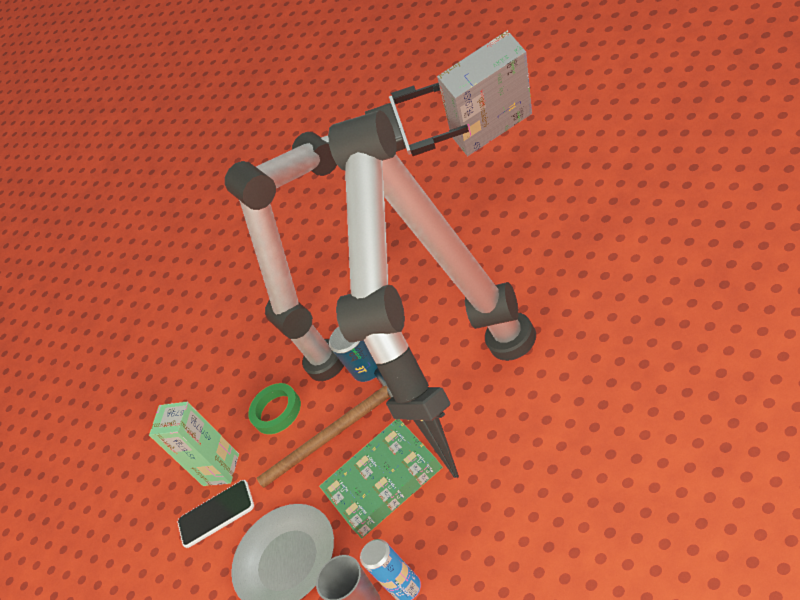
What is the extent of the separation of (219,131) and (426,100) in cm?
62.5

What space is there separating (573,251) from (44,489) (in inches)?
49.09

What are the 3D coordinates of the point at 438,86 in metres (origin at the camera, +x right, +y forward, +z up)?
(0.076, 2.358, 0.424)

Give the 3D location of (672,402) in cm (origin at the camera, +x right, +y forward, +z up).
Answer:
(46.6, 203.1, -17.5)

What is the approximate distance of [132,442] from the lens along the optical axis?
8.373ft

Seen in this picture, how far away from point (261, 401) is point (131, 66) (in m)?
1.57

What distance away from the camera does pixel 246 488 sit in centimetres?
231.7

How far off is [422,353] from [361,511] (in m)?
0.37

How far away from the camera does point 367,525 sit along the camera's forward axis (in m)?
2.12

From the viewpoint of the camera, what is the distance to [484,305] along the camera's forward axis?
2.14m

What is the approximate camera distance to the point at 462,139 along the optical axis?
237.2 cm

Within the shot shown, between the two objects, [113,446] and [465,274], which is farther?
[113,446]

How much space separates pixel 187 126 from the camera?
3249mm

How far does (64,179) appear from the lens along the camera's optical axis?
3.35 metres

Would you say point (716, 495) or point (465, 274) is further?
point (465, 274)

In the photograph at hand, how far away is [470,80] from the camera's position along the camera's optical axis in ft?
7.30

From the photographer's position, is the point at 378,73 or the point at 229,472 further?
the point at 378,73
